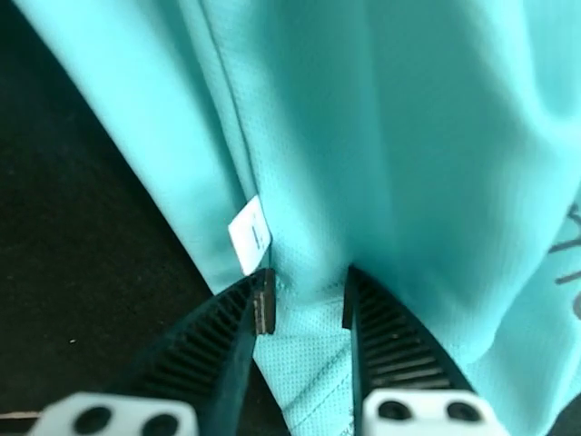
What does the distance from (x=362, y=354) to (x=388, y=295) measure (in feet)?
0.08

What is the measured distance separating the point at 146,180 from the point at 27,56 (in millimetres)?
48

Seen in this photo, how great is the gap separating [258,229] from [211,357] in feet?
0.13

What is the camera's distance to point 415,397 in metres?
0.08

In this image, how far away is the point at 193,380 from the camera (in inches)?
3.34

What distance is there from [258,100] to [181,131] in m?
0.02

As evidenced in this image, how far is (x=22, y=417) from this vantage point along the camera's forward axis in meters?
0.17

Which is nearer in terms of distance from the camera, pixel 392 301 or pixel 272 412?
pixel 392 301

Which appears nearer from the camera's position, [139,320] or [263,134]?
[263,134]

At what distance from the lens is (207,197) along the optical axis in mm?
124

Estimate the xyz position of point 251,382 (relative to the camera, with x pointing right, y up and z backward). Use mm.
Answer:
(-14, -67, -163)

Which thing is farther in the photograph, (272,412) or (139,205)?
(272,412)

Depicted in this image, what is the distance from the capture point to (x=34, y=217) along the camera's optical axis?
0.445 feet

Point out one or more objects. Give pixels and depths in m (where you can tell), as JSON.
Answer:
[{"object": "small white label", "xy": [248, 234], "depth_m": 0.115}, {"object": "teal fabric", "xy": [363, 135]}]

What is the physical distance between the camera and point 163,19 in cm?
10.6

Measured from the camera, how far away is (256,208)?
120 millimetres

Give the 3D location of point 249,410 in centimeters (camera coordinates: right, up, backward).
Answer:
(-1.5, -8.1, -17.0)

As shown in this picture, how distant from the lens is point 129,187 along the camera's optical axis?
0.434 ft
